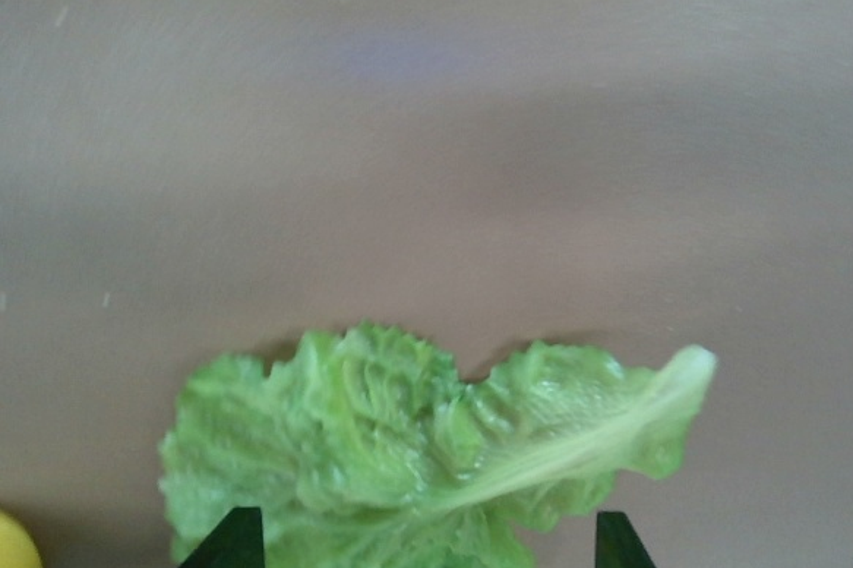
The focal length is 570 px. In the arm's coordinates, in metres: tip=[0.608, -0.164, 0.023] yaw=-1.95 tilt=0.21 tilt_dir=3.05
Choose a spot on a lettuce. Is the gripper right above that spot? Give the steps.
Lettuce: pixel (395, 472)
Going straight down, the gripper lands at: (434, 513)
Error right in the picture ≈ -0.011 m
Error up in the picture ≈ 0.012 m
Picture right, in the arm's axes = (cos(yaw), sin(yaw)) = (cos(-1.95), sin(-1.95)) = (-0.370, -0.929)
Picture up, in the arm's axes = (-sin(yaw), cos(yaw)) = (0.929, -0.370)
Move = error right × picture right + error up × picture up = -0.011 × (-0.370, -0.929) + 0.012 × (0.929, -0.370) = (0.015, 0.006) m
Goal = tip + move = (0.608, -0.164) + (0.015, 0.006) = (0.623, -0.158) m
Distance to move = √(0.015² + 0.006²) = 0.016 m
Lined up (within 0.02 m)? 0.016 < 0.02, so yes
